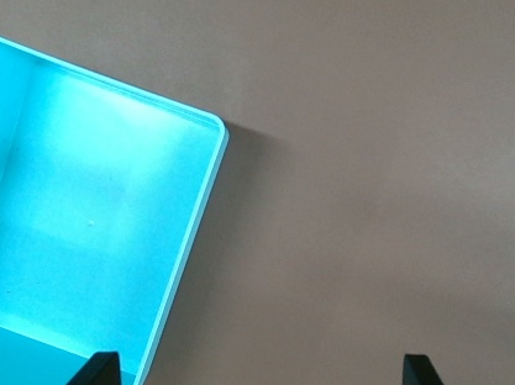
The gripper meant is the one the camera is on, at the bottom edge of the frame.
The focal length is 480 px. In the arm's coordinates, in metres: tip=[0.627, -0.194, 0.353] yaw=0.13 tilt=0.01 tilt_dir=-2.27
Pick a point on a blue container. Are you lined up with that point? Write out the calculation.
Blue container: pixel (67, 182)
Where the gripper would land: (285, 226)
Gap right in the image: about -0.236 m
Gap up in the image: about 0.052 m
Image right, in the arm's axes = (cos(yaw), sin(yaw)) = (cos(0.13), sin(0.13)) = (0.992, 0.130)
Image up, in the arm's axes = (-sin(yaw), cos(yaw)) = (-0.130, 0.992)
Move = gap right * image right + gap up * image up = -0.236 * (0.992, 0.130) + 0.052 * (-0.130, 0.992) = (-0.241, 0.021) m
New position = tip + move = (0.627, -0.194) + (-0.241, 0.021) = (0.386, -0.173) m
Length of the move = sqrt((-0.241)^2 + 0.021^2) = 0.242 m
Lined up (within 0.02 m)? 0.242 >= 0.02, so no
